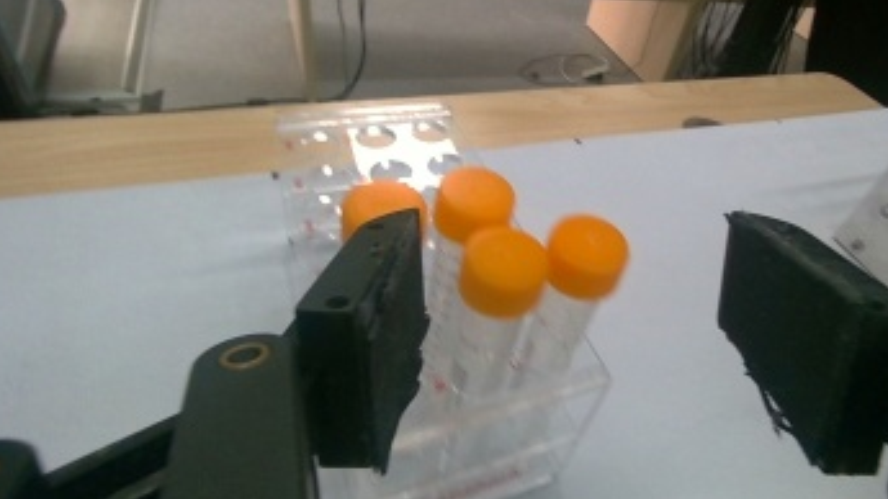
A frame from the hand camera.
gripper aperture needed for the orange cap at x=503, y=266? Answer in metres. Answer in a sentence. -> A grasp on the orange cap at x=503, y=266 requires a jaw opening of about 0.019 metres.
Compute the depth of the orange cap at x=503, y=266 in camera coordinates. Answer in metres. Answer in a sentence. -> Along the camera's viewing axis, the orange cap at x=503, y=266 is 0.128 metres out.
